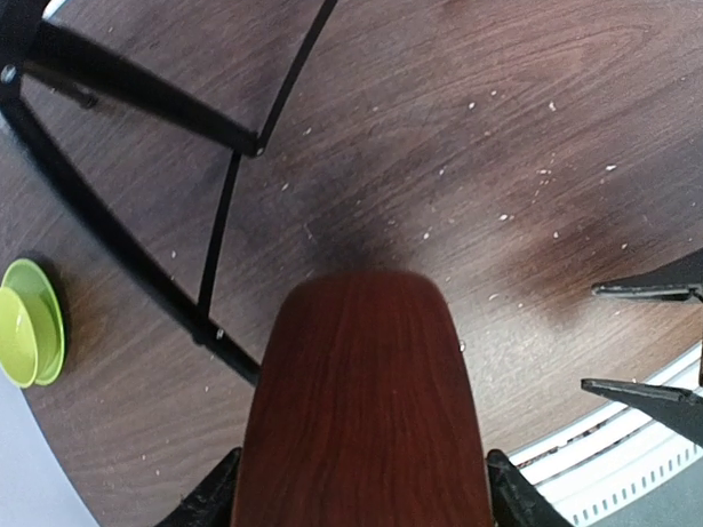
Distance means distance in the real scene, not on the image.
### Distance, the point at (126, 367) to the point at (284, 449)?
0.349 m

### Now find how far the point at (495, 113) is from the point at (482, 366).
0.199 m

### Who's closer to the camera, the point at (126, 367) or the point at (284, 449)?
the point at (284, 449)

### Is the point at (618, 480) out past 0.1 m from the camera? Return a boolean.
true

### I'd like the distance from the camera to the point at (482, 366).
0.285 m

